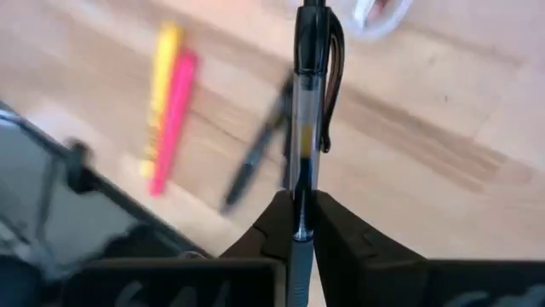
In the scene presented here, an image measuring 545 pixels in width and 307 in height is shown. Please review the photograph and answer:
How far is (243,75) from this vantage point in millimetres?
202

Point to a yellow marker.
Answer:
[160,83]

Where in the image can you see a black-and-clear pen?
(308, 95)

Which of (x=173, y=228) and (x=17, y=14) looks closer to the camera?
(x=173, y=228)

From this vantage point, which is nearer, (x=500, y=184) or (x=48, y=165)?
(x=500, y=184)

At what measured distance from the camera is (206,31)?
8.14 inches

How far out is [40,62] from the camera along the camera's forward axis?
278mm

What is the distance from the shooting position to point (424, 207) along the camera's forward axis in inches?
6.75

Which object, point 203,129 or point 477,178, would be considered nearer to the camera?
point 477,178

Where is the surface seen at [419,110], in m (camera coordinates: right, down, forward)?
(0.087, -0.026, 0.164)

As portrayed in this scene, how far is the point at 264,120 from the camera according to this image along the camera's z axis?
200 mm

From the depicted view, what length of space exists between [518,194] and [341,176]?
9.7cm

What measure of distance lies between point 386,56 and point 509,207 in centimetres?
11.1

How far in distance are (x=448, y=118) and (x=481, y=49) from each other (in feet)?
0.13

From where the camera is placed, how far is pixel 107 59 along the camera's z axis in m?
0.25

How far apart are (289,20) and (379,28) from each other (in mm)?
57

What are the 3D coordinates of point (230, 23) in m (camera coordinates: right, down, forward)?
(-0.031, -0.095, 0.199)

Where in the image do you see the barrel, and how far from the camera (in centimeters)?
[300, 196], 9.4 centimeters

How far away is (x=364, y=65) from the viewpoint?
17.1cm

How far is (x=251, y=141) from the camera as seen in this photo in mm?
207
